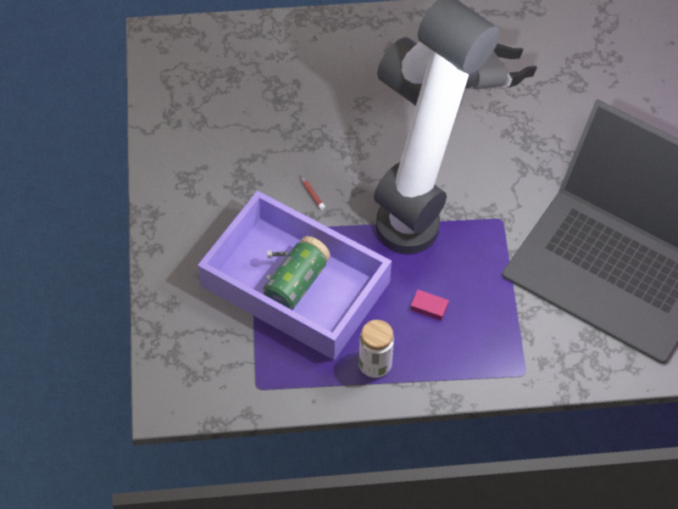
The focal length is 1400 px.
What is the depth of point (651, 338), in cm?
260.2
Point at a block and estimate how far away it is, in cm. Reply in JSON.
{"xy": [429, 305], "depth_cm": 262.7}
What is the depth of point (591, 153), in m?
2.709
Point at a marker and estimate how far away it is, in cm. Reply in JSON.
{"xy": [313, 193], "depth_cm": 277.5}
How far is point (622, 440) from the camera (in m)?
3.333
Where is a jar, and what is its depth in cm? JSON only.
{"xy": [376, 349], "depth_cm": 247.4}
